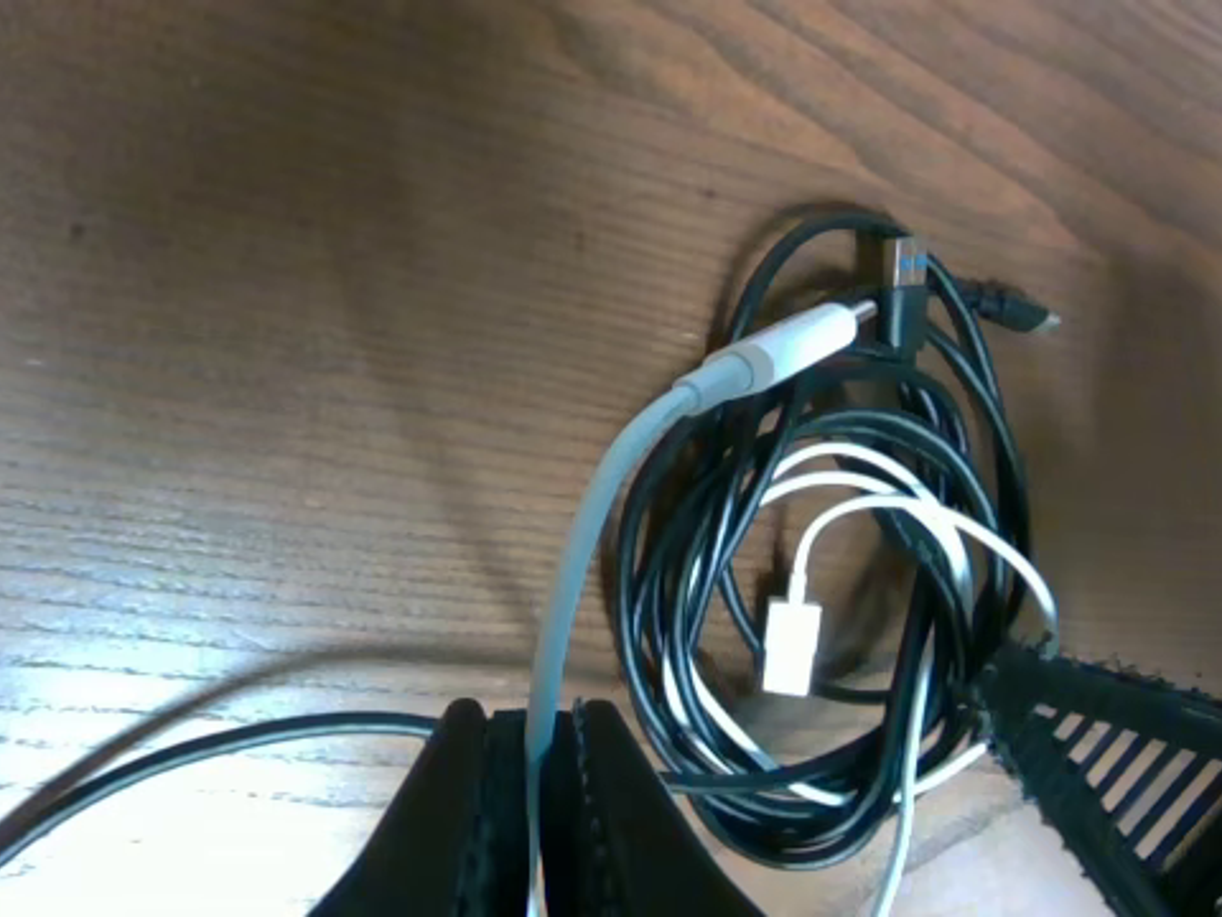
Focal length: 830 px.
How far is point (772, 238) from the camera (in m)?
0.219
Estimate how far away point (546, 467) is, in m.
0.200
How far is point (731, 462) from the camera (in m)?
0.200
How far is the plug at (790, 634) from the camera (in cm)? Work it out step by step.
True size ≈ 2.7 cm
Edge pixels: (781, 694), (797, 598)
Size in pixels = sqrt((797 - 781)^2 + (694 - 598)^2) = 97 px
Depth = focal length * true size / size in pixels = 830 * 2.7 / 97 = 23.1 cm
